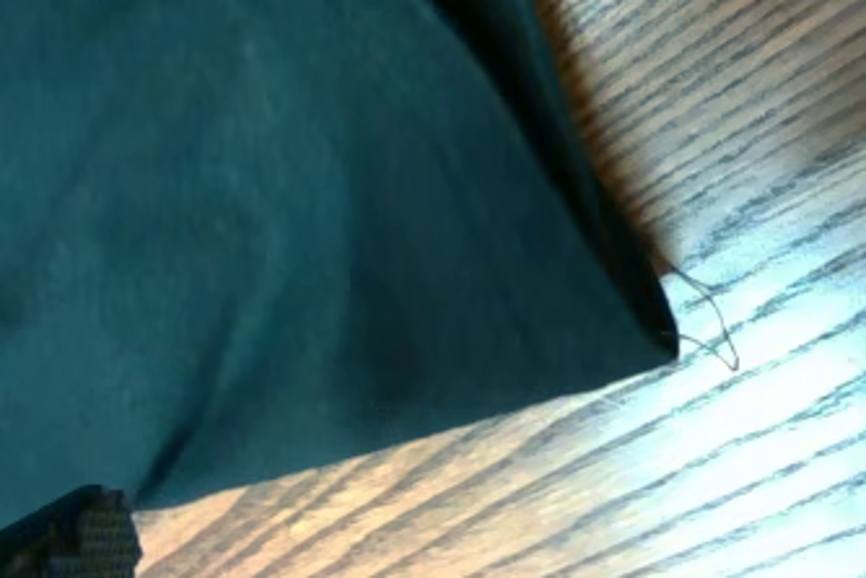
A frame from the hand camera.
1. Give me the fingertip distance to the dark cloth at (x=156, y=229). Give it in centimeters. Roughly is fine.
10 cm
